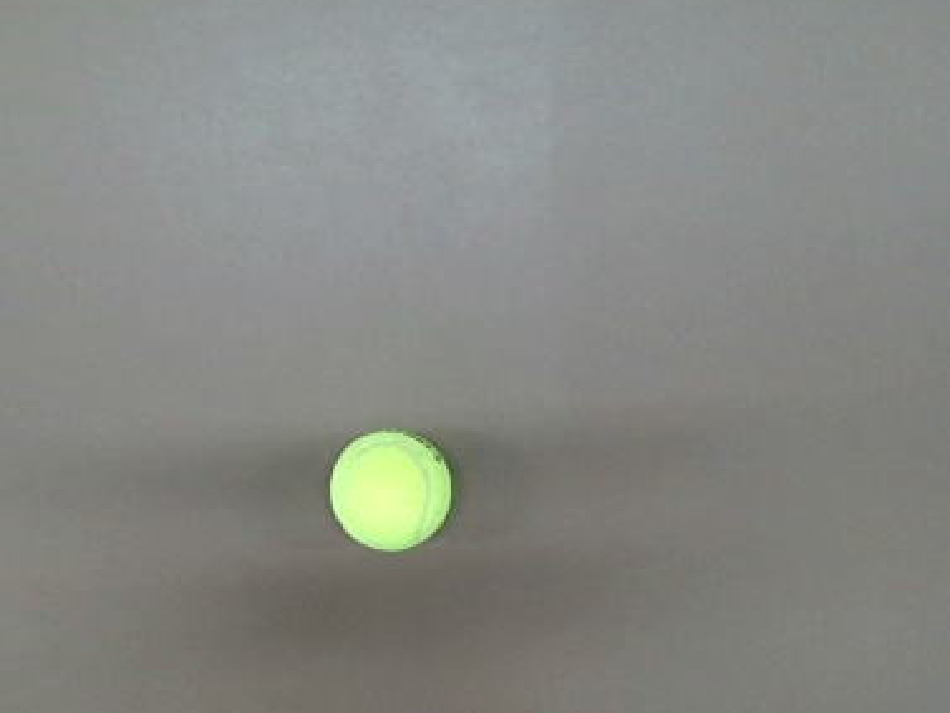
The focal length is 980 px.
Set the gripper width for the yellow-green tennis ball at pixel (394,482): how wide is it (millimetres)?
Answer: 63 millimetres or so.
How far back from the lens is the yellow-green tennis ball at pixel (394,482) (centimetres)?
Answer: Roughly 48.6 centimetres from the viewpoint.
